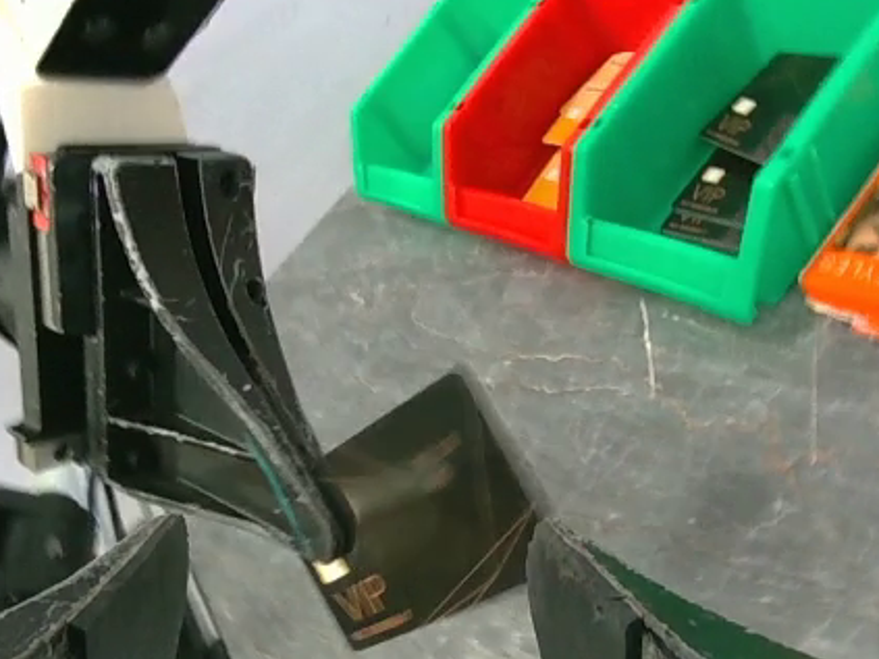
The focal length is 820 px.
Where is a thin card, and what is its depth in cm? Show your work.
Pixel: (765, 111)
Edges: (731, 150), (813, 56)
Size in pixels = sqrt((813 - 731)**2 + (150 - 56)**2) = 125 px
Physical size ~ 6.9 cm
Depth = focal length * physical size / size in pixels = 820 * 6.9 / 125 = 45.3 cm
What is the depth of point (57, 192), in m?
0.212
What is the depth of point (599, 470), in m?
0.426
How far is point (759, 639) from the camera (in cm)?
9.0
